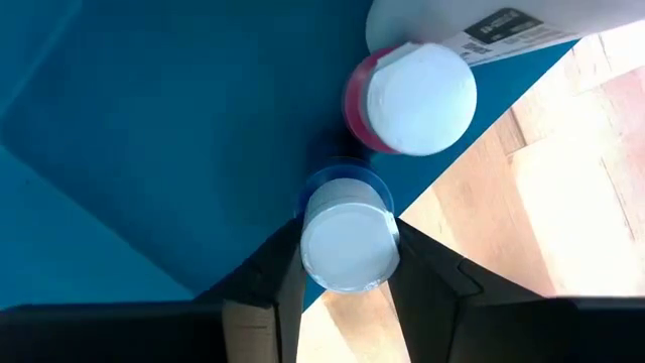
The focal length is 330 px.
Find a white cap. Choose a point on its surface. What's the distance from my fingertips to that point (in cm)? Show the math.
Where the fingertips would meet: pixel (352, 234), depth ≈ 10.9 cm
White cap: pixel (421, 89), depth ≈ 7.7 cm
Ahead = object depth - fingertip depth = 7.7 - 10.9 = -3.2 cm
Right of the fingertips ≈ 1.3 cm
Down from the fingertips ≈ -4.0 cm
Distance = √(ahead² + right² + down²) = √((-3.2)² + 1.3² + (-4.0)²) = 5.3 cm
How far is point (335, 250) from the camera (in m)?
0.086
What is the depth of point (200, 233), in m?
0.193
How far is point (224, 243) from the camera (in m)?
0.194
